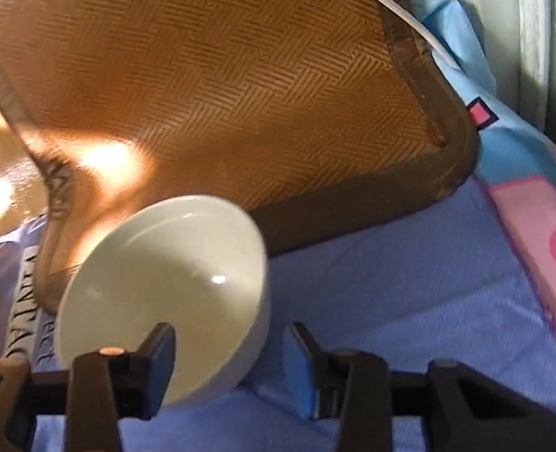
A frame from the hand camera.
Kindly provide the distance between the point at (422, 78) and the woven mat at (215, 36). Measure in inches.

Estimated: 6.9 inches.

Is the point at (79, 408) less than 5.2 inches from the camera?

Yes

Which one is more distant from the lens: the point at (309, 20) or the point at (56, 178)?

The point at (56, 178).

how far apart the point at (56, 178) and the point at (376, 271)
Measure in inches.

Around 13.2 inches, point to point.

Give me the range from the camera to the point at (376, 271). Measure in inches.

10.2 inches or so.

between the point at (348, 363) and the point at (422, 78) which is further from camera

Probably the point at (422, 78).

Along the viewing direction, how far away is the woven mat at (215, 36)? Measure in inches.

13.8 inches or so.

